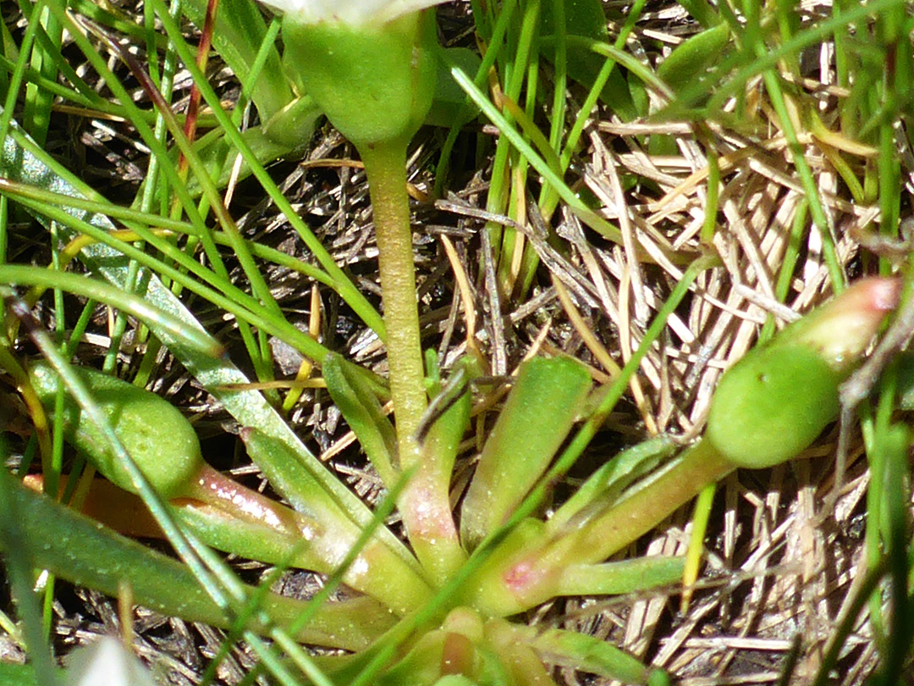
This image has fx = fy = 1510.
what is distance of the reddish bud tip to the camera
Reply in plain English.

Looks like 7 cm.

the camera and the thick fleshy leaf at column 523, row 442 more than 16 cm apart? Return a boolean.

false

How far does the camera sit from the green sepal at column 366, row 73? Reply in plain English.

Somewhere near 7 cm.

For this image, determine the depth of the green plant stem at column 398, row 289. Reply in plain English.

The camera is 8 cm from the green plant stem at column 398, row 289.

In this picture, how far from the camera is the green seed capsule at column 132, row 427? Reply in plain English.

Estimated at 8 cm.

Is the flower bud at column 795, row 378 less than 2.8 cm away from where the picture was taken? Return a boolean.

false

